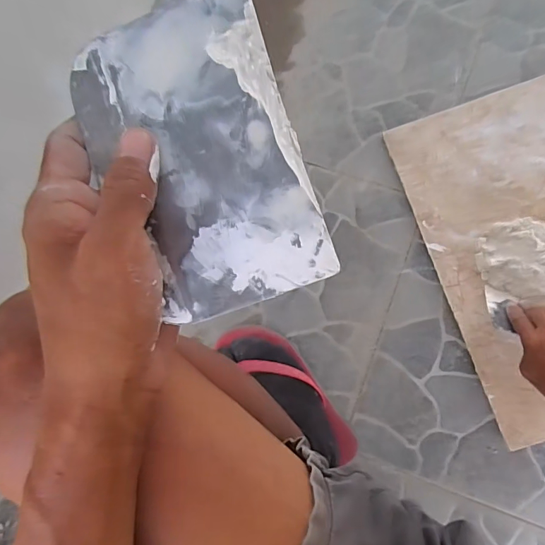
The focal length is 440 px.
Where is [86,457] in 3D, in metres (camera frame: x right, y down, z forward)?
(-0.078, 0.078, 0.184)

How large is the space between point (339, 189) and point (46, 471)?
58.8cm

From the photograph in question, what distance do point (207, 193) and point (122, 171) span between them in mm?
38

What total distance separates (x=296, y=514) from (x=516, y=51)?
75.0 cm

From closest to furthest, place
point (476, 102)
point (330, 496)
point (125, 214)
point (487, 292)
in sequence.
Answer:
point (125, 214), point (330, 496), point (487, 292), point (476, 102)

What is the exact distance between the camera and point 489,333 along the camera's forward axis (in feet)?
1.949

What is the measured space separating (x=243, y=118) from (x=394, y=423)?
52.5cm

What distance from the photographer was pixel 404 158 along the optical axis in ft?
2.218

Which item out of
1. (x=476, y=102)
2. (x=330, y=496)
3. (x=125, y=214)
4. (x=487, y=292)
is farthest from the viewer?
(x=476, y=102)

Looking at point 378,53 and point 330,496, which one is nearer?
point 330,496

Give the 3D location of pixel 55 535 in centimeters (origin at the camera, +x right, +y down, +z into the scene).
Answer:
(-9.0, 11.0, 18.2)

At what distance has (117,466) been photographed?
194mm

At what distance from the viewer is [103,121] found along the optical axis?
0.219 meters

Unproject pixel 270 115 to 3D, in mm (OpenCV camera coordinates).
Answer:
(-1, -71, 203)

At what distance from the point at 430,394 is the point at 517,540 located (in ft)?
0.706

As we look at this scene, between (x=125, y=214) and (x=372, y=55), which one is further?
(x=372, y=55)

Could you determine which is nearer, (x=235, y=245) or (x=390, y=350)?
(x=235, y=245)

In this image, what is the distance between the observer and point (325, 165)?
2.282 feet

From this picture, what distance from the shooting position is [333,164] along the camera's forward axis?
69.8 centimetres

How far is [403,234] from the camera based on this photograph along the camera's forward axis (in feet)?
2.180

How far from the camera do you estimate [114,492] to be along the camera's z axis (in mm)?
194

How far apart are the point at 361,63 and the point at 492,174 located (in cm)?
28.0

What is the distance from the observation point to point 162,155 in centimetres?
21.2
